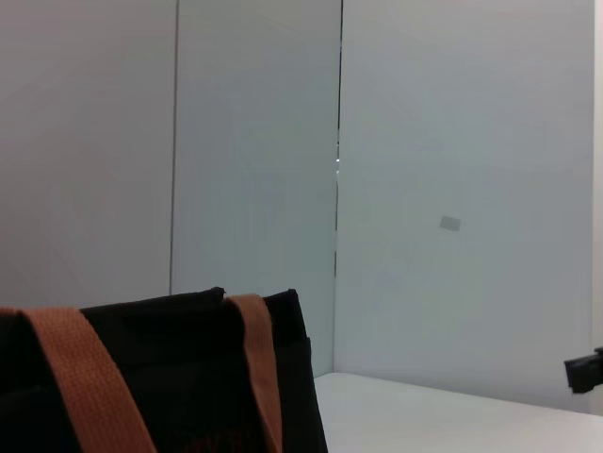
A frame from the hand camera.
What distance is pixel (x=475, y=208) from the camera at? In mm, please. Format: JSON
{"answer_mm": 906}
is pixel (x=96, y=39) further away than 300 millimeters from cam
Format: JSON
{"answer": true}
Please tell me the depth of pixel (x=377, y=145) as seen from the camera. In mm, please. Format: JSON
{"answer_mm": 980}
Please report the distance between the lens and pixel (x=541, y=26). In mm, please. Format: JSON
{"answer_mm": 894}
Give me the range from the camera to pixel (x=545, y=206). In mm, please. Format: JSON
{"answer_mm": 868}
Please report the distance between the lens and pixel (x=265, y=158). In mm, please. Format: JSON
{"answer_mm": 839}
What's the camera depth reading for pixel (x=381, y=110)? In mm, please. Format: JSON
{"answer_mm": 983}
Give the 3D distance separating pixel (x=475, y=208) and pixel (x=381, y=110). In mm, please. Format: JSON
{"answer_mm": 230}
